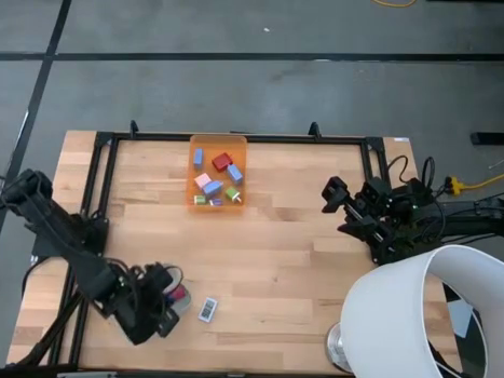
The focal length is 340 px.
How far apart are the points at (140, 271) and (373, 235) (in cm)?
52.7
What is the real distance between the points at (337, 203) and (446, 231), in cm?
31.7
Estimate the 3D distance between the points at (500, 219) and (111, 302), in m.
0.81
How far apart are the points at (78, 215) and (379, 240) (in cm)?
74.7
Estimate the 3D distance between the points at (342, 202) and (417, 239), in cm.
28.0
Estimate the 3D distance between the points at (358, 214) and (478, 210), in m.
0.26
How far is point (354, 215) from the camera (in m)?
0.77
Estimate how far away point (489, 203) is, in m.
0.74
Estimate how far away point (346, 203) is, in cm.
77.2
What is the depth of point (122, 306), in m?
0.63
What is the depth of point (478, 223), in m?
0.81
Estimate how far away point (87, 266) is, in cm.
61.8
